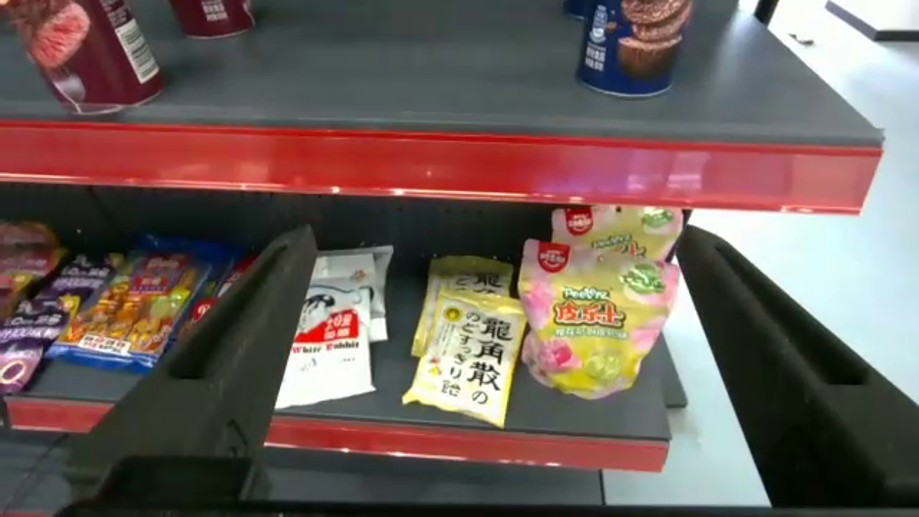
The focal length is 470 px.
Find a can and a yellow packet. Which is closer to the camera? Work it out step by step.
Can: at (633, 28), depth ≈ 28.0 cm
Yellow packet: at (464, 375), depth ≈ 60.9 cm
Depths: 28.0 < 60.9
Answer: can
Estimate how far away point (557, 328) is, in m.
0.56
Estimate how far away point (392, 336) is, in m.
0.68
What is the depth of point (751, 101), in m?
0.30
